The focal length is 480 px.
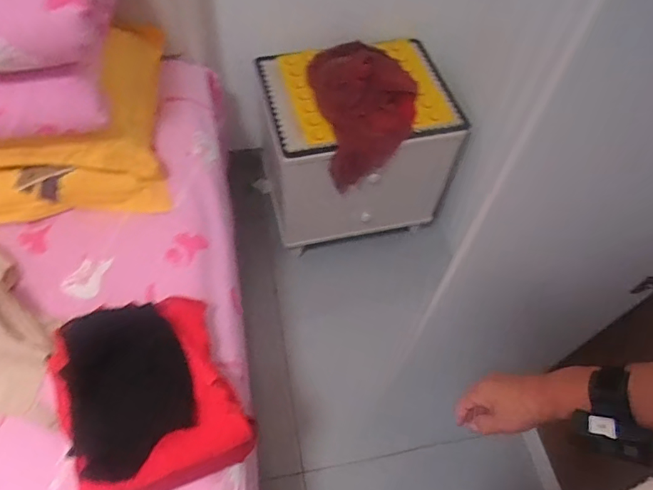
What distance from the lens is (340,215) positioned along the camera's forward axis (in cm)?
146.0

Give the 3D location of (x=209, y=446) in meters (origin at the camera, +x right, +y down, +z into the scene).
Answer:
(-0.169, 0.293, 0.695)

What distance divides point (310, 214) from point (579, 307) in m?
0.78

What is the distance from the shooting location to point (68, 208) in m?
0.96

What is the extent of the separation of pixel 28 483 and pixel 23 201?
1.676 feet

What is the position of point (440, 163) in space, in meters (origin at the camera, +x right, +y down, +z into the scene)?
(0.315, -0.225, 1.320)

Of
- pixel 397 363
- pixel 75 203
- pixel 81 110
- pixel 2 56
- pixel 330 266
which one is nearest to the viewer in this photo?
pixel 2 56

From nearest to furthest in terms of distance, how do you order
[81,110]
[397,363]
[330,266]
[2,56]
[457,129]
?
[2,56], [81,110], [457,129], [397,363], [330,266]

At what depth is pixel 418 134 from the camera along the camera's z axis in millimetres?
1229

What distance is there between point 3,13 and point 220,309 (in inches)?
22.25

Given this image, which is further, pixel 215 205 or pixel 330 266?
pixel 330 266

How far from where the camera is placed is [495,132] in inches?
49.17

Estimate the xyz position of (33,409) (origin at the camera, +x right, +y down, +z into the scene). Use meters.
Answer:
(-0.453, 0.255, 0.741)

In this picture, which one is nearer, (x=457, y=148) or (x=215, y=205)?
(x=215, y=205)

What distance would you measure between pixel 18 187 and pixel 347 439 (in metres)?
0.97

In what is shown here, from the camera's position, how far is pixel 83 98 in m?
0.78

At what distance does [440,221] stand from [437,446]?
67.2cm

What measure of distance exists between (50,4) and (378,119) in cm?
73.7

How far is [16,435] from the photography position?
0.74 meters

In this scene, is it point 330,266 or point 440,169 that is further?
point 330,266

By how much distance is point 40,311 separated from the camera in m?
0.86

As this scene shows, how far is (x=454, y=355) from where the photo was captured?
4.491ft

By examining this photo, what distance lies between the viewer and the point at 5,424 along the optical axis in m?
0.75
